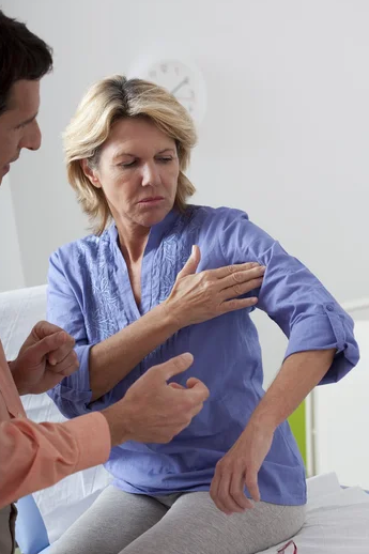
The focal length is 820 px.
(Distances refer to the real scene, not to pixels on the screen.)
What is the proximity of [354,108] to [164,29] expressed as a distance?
0.89 meters

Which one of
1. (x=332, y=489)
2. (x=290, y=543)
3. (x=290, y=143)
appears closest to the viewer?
(x=290, y=543)

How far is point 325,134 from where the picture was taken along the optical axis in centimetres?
346

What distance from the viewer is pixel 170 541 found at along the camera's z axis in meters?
1.43

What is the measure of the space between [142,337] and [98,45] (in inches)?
90.3

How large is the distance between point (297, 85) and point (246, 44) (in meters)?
0.28

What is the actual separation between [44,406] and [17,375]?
64cm

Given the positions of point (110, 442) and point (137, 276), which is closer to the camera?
point (110, 442)

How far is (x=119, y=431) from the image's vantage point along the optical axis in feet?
4.03

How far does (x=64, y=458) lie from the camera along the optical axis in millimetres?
1130

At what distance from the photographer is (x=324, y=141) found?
3465mm

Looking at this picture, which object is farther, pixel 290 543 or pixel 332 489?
pixel 332 489

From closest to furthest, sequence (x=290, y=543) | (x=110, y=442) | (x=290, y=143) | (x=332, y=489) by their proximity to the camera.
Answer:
1. (x=110, y=442)
2. (x=290, y=543)
3. (x=332, y=489)
4. (x=290, y=143)

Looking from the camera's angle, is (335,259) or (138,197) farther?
(335,259)

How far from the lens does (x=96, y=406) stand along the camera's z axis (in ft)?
5.59

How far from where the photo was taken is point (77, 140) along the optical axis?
1753mm

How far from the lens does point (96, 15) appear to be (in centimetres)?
354

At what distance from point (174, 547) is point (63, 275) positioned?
68 cm

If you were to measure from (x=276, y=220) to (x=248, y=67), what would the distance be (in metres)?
0.66

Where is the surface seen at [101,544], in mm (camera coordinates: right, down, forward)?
(-156, 501, 1531)

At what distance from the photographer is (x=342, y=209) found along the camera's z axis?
3500mm

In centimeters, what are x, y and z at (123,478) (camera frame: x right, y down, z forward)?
(-13, 41, 168)

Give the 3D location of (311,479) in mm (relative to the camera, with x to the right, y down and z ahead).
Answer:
(301, 479, 1931)
